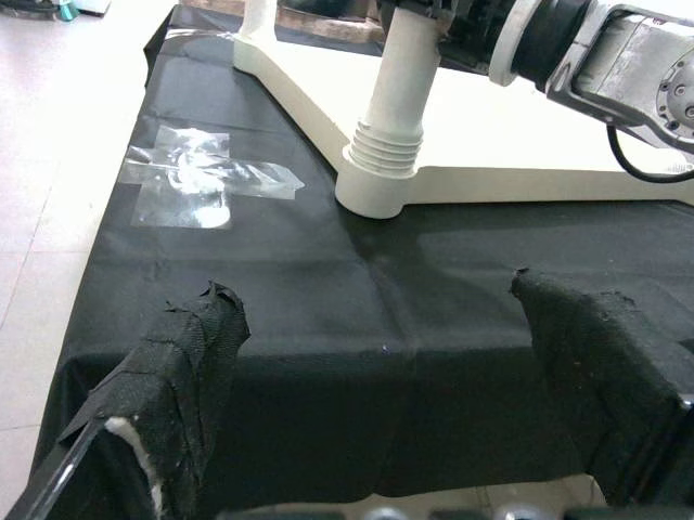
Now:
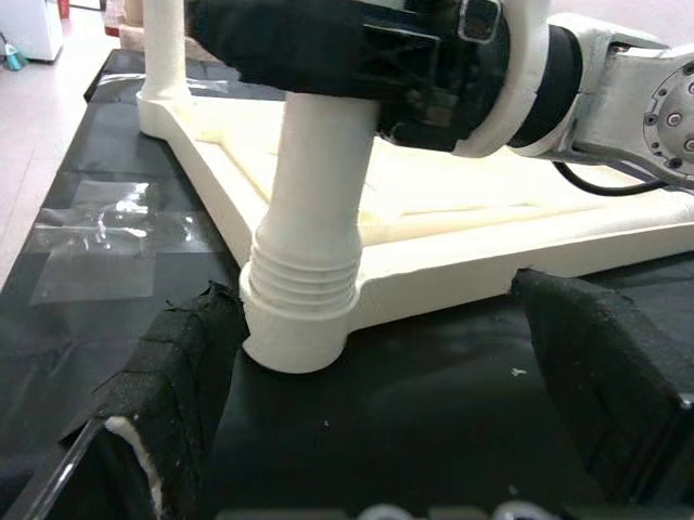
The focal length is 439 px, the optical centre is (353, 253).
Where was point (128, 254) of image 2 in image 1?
[207, 191]
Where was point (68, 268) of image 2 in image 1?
[158, 198]
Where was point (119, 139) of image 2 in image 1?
[189, 90]
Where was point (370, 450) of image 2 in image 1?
[418, 372]
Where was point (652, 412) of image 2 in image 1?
on the gripper
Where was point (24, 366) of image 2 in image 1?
[132, 273]
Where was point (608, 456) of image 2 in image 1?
on the gripper
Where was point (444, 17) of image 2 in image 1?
out of view
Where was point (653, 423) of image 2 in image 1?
on the gripper
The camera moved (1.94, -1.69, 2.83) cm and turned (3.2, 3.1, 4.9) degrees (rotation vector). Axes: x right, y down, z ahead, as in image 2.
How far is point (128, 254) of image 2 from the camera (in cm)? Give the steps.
Match in image 1: (207, 191)
Lens distortion: small
Without the rotation = (207, 191) rotated by (-3.2, -3.1, -4.9) degrees = (177, 229)
Shift in x = 177 - 128 = 49 px
Pixels from centre = 177 - 353 = -176 px
Depth = (focal length · move right - pixels from centre · move ahead) / shift = (439 · 1.94 - (-176) · 2.83) / 49 = (851.66 - (-498.08)) / 49 = 1349.74 / 49 = 27.5 cm
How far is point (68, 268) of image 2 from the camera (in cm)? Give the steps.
Match in image 1: (158, 198)
Lens distortion: small
Without the rotation = (158, 198) rotated by (-3.2, -3.1, -4.9) degrees = (127, 240)
Shift in x = 127 - 68 = 59 px
Pixels from centre = 127 - 353 = -226 px
Depth = (focal length · move right - pixels from centre · move ahead) / shift = (439 · 1.94 - (-226) · 2.83) / 59 = (851.66 - (-639.58)) / 59 = 1491.24 / 59 = 25.3 cm
